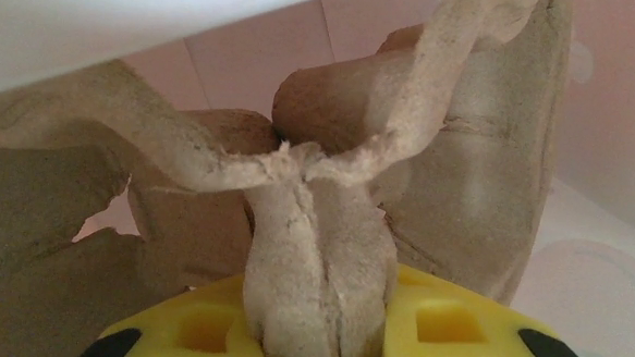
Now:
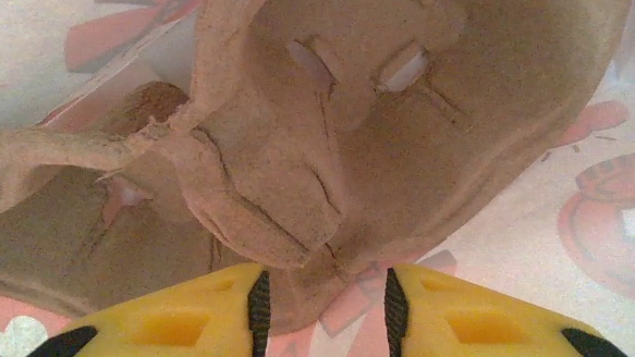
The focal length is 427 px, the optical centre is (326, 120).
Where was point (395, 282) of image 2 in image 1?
on the gripper
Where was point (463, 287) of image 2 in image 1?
on the gripper
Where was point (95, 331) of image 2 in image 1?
on the gripper
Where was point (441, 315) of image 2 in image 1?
on the gripper
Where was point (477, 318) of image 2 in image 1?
on the gripper
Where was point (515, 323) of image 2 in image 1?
on the gripper
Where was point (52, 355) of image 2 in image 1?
on the gripper
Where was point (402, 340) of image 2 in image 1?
on the gripper
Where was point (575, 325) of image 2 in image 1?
on the gripper
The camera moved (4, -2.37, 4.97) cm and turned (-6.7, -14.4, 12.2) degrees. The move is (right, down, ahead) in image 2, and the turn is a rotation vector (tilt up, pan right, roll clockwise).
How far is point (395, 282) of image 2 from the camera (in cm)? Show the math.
Match in image 1: it moves with the camera, so can't triangulate
Depth ≈ 8.2 cm
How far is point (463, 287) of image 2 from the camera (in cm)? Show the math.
Match in image 1: it moves with the camera, so can't triangulate
Depth ≈ 7.6 cm
